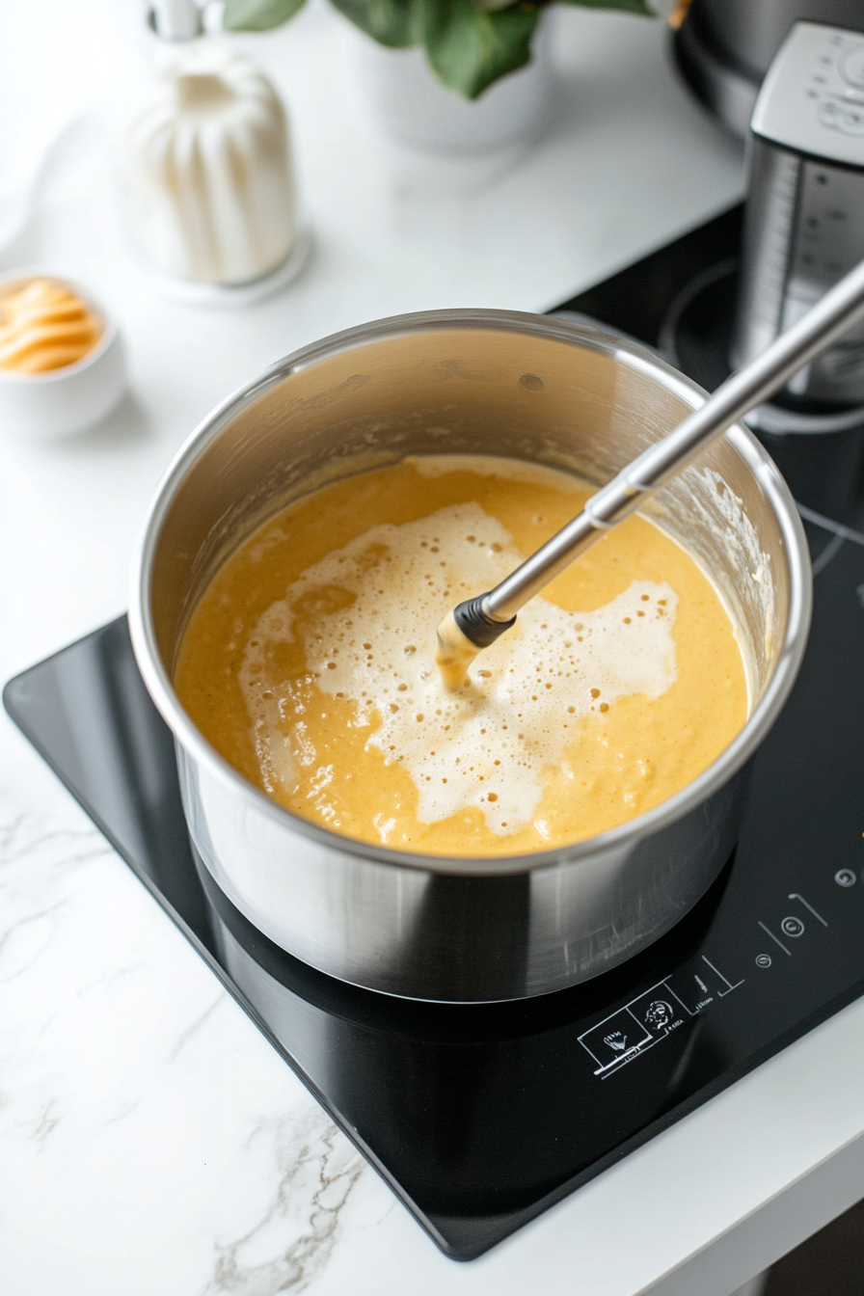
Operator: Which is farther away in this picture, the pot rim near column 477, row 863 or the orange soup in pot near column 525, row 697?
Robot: the orange soup in pot
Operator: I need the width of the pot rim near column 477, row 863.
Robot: 216 mm
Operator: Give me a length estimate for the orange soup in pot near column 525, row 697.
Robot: 217 mm
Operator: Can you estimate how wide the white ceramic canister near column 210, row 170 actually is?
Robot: 100 mm
